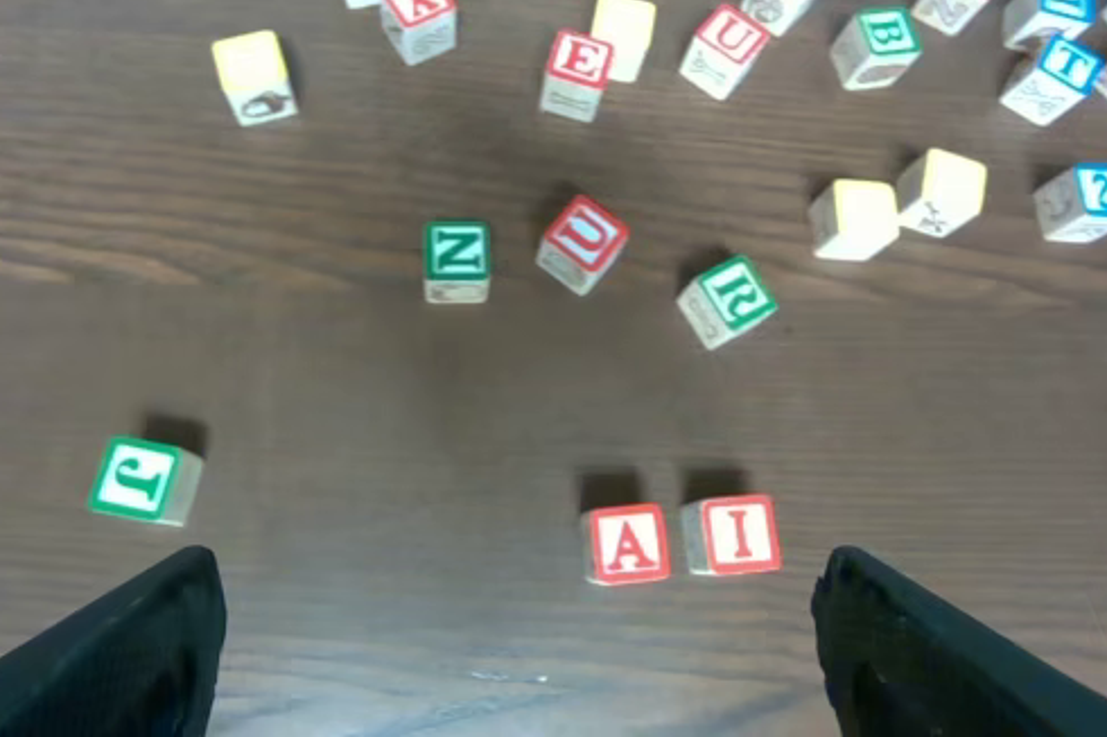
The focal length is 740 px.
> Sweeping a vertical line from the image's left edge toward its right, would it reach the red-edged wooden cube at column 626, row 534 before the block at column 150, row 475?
no
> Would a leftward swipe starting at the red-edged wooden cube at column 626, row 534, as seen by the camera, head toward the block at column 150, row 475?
yes
